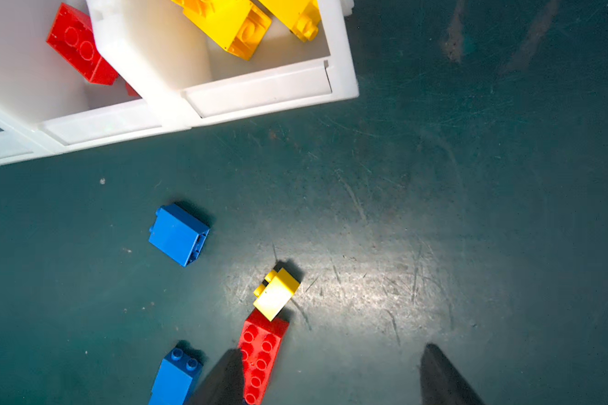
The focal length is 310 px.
[request] To back off from the small yellow lego @ (278, 286), should the gripper slide right or left?
[reply] right
[request] Is it the red oblong lego @ (70, 38) or the yellow square brick @ (236, 27) that is farther from the gripper's fingertips?
[reply] the red oblong lego
